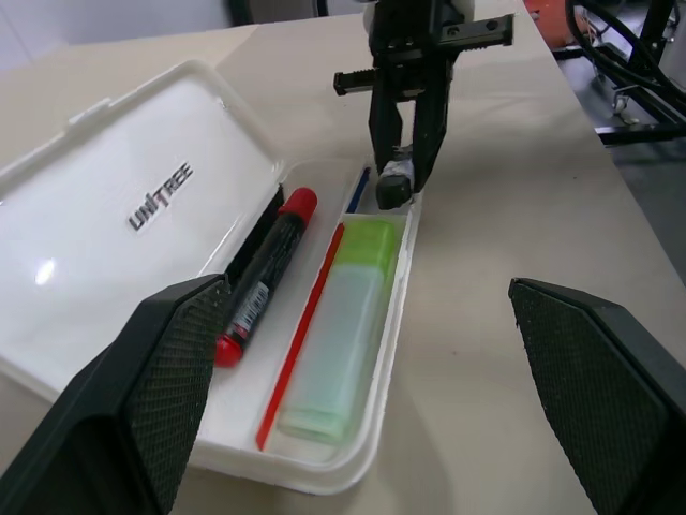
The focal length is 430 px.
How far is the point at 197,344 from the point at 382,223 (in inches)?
5.96

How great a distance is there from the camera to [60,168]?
16.4 cm

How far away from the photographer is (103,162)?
0.177m

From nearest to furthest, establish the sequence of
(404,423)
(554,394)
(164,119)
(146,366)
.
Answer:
1. (146,366)
2. (554,394)
3. (404,423)
4. (164,119)

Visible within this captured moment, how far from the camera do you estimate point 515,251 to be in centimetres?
20.2

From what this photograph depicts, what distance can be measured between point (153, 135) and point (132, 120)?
0.011m

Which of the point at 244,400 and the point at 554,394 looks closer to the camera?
the point at 554,394

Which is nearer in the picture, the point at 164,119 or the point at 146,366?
the point at 146,366

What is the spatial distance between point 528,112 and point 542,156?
0.218 feet

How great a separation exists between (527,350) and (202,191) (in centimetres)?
17.6

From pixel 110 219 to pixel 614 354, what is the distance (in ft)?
0.584

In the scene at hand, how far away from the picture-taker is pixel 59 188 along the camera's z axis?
162mm

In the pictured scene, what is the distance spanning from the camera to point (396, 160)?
0.733 ft

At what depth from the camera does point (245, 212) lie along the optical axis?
236mm

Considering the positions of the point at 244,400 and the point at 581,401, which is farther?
the point at 244,400

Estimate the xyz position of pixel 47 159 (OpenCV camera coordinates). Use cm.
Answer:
(-11.3, -3.8, 16.0)

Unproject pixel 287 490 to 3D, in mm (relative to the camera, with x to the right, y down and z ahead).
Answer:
(-18, 76, 137)

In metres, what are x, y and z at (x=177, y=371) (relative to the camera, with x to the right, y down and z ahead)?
(-0.028, 0.019, 0.071)

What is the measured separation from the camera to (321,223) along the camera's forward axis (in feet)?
0.778

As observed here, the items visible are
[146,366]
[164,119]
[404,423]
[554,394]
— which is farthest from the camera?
[164,119]

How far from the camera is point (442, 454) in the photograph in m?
0.137

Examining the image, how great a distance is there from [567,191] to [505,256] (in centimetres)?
7.0

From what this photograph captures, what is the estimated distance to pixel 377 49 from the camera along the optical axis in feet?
0.737
